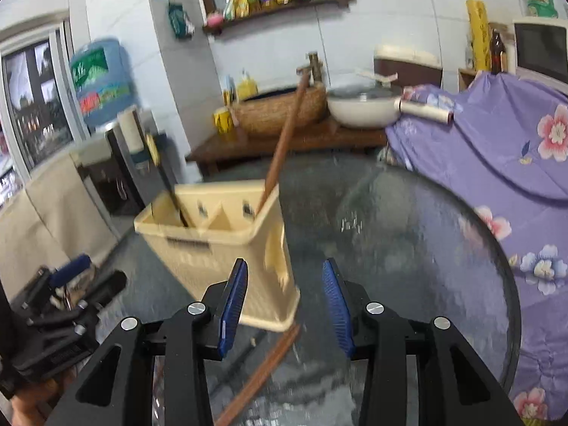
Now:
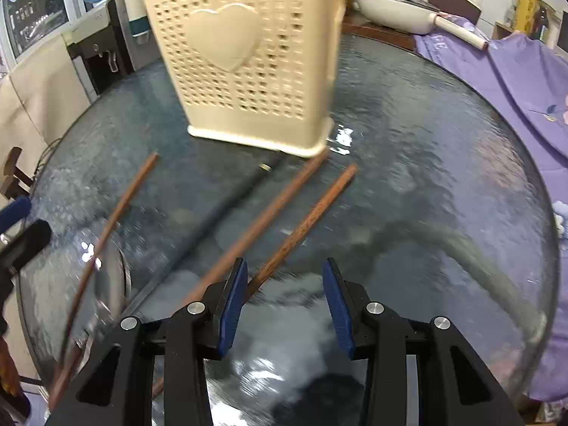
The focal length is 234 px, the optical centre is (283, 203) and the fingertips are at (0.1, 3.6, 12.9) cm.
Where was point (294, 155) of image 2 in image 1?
[273, 331]
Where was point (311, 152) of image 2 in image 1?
[286, 324]
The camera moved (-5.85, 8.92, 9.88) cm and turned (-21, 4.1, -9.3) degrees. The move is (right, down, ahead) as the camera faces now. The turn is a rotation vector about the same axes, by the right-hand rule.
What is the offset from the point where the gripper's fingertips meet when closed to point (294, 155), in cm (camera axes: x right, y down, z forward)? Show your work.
Same point in image 1: (273, 331)
Lens distortion: too large to triangulate
Depth ≈ 19.0 cm
Right of the camera = (x - centre x) · depth / focal length = (294 - 283) · 19.0 / 234 = 0.9 cm
Down from the camera = (y - centre y) · depth / focal length = (155 - 203) · 19.0 / 234 = -3.9 cm
Offset = (right, down, depth) - fingertips = (0.9, -3.9, 19.0) - (0.1, 3.6, 12.9) = (0.8, -7.5, 6.1) cm
Between the fingers? no
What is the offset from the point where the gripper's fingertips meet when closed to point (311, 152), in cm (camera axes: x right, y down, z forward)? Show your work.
Same point in image 1: (286, 324)
Lens distortion: too large to triangulate
Depth ≈ 18.4 cm
Right of the camera = (x - centre x) · depth / focal length = (311 - 283) · 18.4 / 234 = 2.2 cm
Down from the camera = (y - centre y) · depth / focal length = (152 - 203) · 18.4 / 234 = -4.0 cm
Offset = (right, down, depth) - fingertips = (2.2, -4.0, 18.4) - (0.1, 3.6, 12.9) = (2.1, -7.6, 5.5) cm
Between the fingers? no
